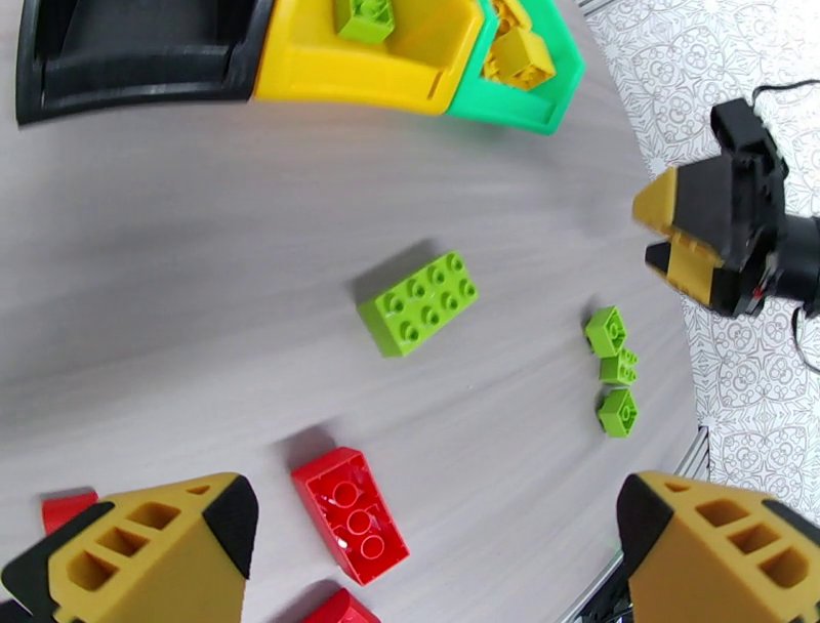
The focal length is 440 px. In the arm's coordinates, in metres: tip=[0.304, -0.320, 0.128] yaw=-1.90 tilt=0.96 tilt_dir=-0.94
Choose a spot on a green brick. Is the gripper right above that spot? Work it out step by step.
Green brick: pixel (411, 313)
Going straight down, the gripper lands at: (265, 460)
Offset right in the picture ≈ 0.066 m
Offset up in the picture ≈ 0.075 m
Picture right, in the arm's axes = (cos(yaw), sin(yaw)) = (cos(-1.90), sin(-1.90)) = (-0.323, -0.946)
Picture up, in the arm's axes = (-sin(yaw), cos(yaw)) = (0.946, -0.323)
Move = offset right * picture right + offset up * picture up = 0.066 * (-0.323, -0.946) + 0.075 * (0.946, -0.323) = (0.050, -0.087) m
New position = tip + move = (0.304, -0.320) + (0.050, -0.087) = (0.354, -0.407) m
Length of the move = sqrt(0.050^2 + (-0.087)^2) = 0.100 m
Lined up (within 0.02 m)? 0.100 >= 0.02, so no
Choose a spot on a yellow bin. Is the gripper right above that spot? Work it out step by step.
Yellow bin: pixel (411, 72)
Going straight down, the gripper lands at: (265, 460)
Offset right in the picture ≈ 0.039 m
Offset up in the picture ≈ 0.198 m
Picture right, in the arm's axes = (cos(yaw), sin(yaw)) = (cos(-1.90), sin(-1.90)) = (-0.323, -0.946)
Picture up, in the arm's axes = (-sin(yaw), cos(yaw)) = (0.946, -0.323)
Move = offset right * picture right + offset up * picture up = 0.039 * (-0.323, -0.946) + 0.198 * (0.946, -0.323) = (0.175, -0.101) m
New position = tip + move = (0.304, -0.320) + (0.175, -0.101) = (0.479, -0.421) m
Length of the move = sqrt(0.175^2 + (-0.101)^2) = 0.202 m
Lined up (within 0.02 m)? 0.202 >= 0.02, so no
